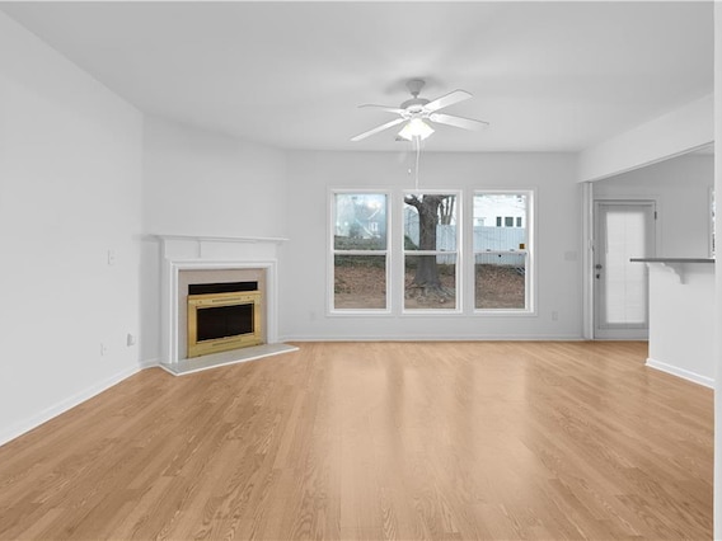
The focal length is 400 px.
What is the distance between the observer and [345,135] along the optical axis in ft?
15.7

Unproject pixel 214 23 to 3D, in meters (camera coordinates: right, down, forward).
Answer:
(-0.94, -1.58, 2.51)

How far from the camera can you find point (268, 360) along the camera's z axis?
14.5 ft

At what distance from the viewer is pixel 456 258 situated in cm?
574

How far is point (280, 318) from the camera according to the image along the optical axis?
5447mm

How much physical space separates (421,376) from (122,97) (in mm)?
3846

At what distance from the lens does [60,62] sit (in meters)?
2.89

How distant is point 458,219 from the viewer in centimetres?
573

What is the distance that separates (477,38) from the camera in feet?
8.83

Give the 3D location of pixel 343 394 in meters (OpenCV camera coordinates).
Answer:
(-0.14, 1.02, 3.27)

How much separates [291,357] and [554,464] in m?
3.02

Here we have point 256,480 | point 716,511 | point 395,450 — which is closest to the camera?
point 716,511

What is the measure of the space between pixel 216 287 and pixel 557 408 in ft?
12.2

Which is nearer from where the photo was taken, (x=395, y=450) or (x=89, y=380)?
(x=395, y=450)

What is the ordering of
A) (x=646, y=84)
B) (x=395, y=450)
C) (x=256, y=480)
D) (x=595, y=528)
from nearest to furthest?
(x=595, y=528)
(x=256, y=480)
(x=395, y=450)
(x=646, y=84)

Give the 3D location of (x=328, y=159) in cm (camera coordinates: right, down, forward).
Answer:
(-46, -155, 552)

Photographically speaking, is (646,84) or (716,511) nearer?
(716,511)

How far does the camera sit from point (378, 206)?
570 centimetres

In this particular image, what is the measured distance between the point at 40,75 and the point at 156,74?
78 cm

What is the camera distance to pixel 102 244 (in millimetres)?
3418

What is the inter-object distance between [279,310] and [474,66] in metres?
3.77

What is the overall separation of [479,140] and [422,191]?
102cm

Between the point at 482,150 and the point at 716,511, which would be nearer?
the point at 716,511
